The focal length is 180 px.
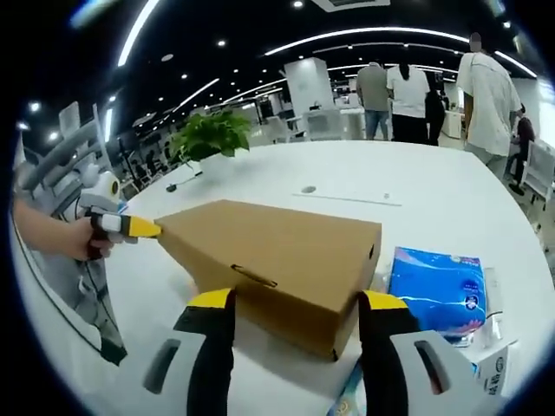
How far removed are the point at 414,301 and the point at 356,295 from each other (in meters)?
0.093

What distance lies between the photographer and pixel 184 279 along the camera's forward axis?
0.307 metres

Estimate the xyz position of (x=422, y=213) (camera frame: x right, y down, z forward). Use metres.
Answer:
(0.284, 0.005, 0.320)

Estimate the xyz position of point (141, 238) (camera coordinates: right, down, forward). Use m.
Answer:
(-0.538, 0.099, 0.492)

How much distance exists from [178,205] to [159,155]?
6.312 m

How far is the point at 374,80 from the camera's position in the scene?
1803 mm

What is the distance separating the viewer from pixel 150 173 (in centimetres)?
440.0

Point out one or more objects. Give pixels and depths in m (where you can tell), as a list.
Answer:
- blue plastic packet (439, 286): 0.132 m
- small white carton (496, 363)
- shoe box (277, 252): 0.133 m
- potted plant (209, 134): 0.613 m

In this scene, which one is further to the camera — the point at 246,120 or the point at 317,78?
the point at 317,78

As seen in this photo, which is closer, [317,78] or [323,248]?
[323,248]

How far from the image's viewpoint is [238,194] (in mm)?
594

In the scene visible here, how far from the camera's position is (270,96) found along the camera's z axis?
5.261 m

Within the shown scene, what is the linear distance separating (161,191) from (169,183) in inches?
5.06

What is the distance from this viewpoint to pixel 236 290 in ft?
0.396

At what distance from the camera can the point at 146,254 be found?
1.333 ft

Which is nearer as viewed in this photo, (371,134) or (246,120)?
(246,120)

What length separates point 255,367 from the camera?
159 mm

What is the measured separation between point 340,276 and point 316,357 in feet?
0.468
